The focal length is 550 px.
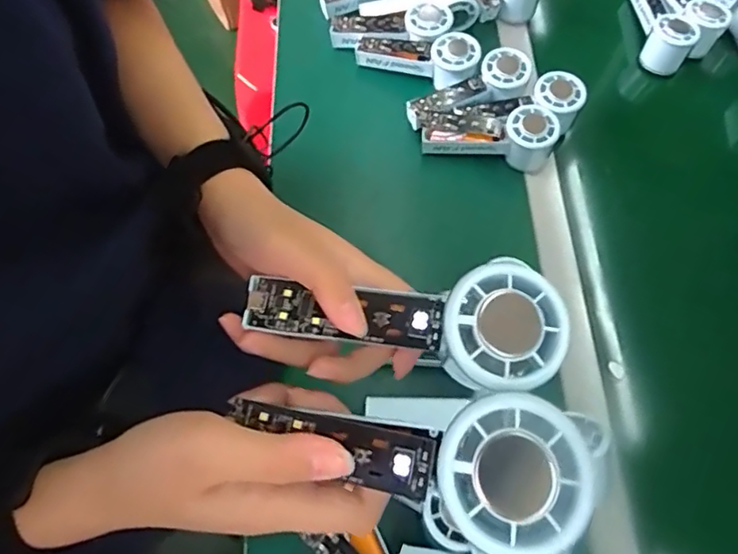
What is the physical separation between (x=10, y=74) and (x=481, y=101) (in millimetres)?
511

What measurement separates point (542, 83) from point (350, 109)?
0.855 ft

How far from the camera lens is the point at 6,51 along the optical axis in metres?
0.202

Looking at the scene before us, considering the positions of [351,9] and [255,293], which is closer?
[255,293]

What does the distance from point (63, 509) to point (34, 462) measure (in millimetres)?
40

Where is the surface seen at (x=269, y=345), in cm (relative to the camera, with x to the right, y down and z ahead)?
(-4.8, 3.2, 28.6)

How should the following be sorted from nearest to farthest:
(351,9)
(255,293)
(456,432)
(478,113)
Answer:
(456,432), (255,293), (478,113), (351,9)

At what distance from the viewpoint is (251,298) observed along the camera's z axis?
0.275 meters

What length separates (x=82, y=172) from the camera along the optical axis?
26.0 cm

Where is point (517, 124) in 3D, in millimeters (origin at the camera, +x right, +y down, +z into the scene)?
(166, -171, 585)

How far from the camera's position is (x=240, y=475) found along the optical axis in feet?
0.779

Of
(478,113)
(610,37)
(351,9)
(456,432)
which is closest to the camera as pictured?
(456,432)

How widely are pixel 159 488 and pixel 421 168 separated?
1.779ft

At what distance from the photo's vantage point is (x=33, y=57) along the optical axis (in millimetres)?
212

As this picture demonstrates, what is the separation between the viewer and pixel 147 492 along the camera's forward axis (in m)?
0.247

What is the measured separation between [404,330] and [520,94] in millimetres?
449

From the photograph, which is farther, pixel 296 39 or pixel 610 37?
pixel 610 37

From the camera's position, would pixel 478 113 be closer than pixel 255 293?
No

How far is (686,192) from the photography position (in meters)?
0.823

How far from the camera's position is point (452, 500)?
226mm

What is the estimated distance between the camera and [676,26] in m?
0.650

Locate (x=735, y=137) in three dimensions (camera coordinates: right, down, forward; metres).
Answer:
(0.496, -0.190, 0.701)

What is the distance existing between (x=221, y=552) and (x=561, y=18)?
173.1cm
